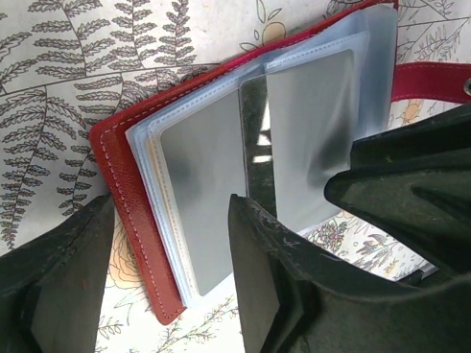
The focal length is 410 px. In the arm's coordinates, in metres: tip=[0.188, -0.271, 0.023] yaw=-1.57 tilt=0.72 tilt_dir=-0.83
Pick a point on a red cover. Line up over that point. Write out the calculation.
Red cover: at (426, 80)
Spot straight below the gripper: (164, 199)
Offset right in the image ≈ 0.143 m
Offset up in the image ≈ 0.031 m
Image right, in the arm's axes = (cos(yaw), sin(yaw)) = (cos(-1.57), sin(-1.57)) = (0.001, -1.000)
Image up, in the arm's axes = (-sin(yaw), cos(yaw)) = (1.000, 0.001)
Move = offset right · image right + offset up · image up = 0.143 · (0.001, -1.000) + 0.031 · (1.000, 0.001) = (0.031, -0.143) m
Target = tip + move = (0.188, -0.271) + (0.031, -0.143) = (0.219, -0.414) m
Distance to move = √(0.031² + (-0.143)²) = 0.146 m
Lined up already (within 0.02 m)? 0.146 ≥ 0.02, so no
